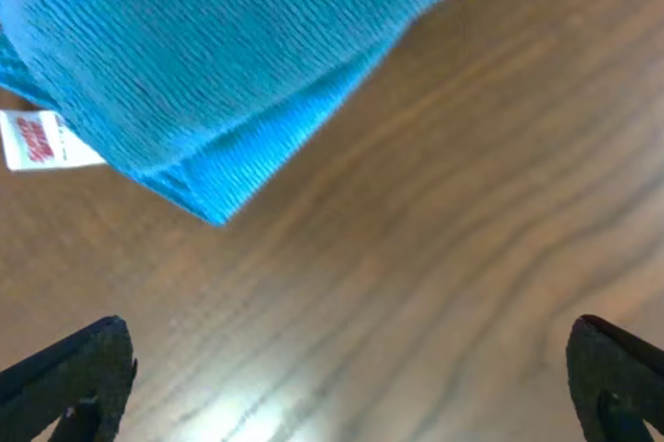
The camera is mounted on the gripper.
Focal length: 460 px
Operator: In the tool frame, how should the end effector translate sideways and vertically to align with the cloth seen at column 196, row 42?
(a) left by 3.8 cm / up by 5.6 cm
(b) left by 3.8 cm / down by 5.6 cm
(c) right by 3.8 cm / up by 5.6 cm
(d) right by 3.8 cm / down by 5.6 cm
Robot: (a) left by 3.8 cm / up by 5.6 cm
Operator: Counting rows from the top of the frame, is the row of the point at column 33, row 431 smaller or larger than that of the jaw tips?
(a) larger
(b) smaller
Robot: (a) larger
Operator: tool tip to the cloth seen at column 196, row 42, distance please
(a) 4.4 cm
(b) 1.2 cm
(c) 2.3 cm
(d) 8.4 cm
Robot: (d) 8.4 cm
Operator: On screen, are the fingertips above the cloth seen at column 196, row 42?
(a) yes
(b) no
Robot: (b) no
